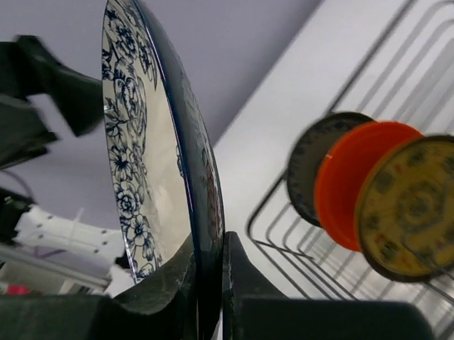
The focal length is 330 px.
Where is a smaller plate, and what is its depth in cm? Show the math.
Location: (308, 155)
Edge pixels: (295, 210), (344, 112)
Size in pixels = √((344 − 295)² + (210 − 112)²) = 110 px
True size ≈ 13.1 cm
Depth = focal length × true size / size in pixels = 330 × 13.1 / 110 = 39.3 cm
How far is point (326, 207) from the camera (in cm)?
35.5
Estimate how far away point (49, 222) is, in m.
0.568
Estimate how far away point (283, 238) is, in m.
0.530
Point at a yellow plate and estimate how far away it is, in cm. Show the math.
Location: (421, 217)
Edge pixels: (421, 139), (421, 280)
Size in pixels = 280 − 139 = 141 px
True size ≈ 14.3 cm
Depth = focal length × true size / size in pixels = 330 × 14.3 / 141 = 33.5 cm
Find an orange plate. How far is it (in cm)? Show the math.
Location: (350, 160)
Edge pixels: (327, 232), (387, 122)
Size in pixels = √((387 − 327)² + (232 − 122)²) = 125 px
True size ≈ 13.3 cm
Depth = focal length × true size / size in pixels = 330 × 13.3 / 125 = 35.1 cm
